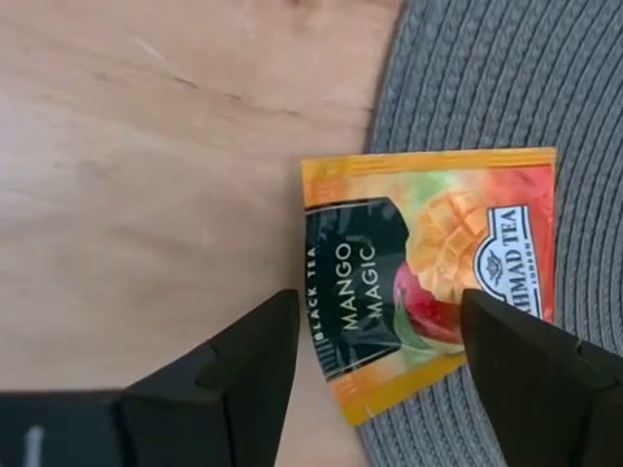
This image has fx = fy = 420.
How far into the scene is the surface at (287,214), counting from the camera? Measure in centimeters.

10.4 centimeters

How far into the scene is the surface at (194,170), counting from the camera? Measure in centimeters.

9.6 centimeters

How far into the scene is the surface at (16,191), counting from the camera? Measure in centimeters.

8.8 centimeters

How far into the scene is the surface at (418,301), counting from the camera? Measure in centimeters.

10.2 centimeters

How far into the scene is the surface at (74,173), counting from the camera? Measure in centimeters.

9.0 centimeters

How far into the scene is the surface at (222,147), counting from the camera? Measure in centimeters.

9.6 centimeters

